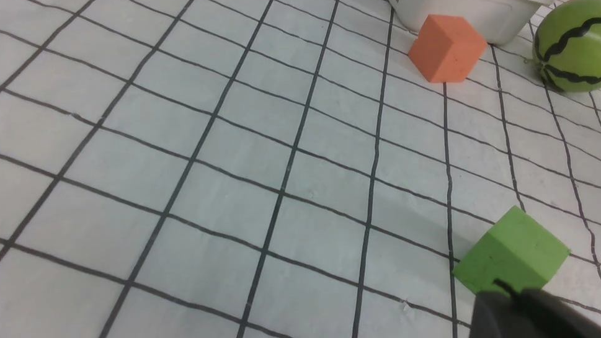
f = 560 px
1. Tell me how far into the scene pixel (389, 211) sits, measured from the camera. (in inches) Answer in JSON.
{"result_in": 12.2}
2. How distant is pixel (575, 41) from the green cube located at (513, 258) in inches? Answer in JSON.
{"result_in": 10.6}
3. Report the depth value at pixel (11, 207). (in inches) Answer in JSON.
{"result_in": 9.0}
4. Pixel (425, 252) is how far from pixel (275, 266) in inches? Answer in JSON.
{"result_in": 3.5}
5. From where this photo was taken, how far away is pixel (575, 41) in inches? Answer in JSON.
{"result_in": 17.8}
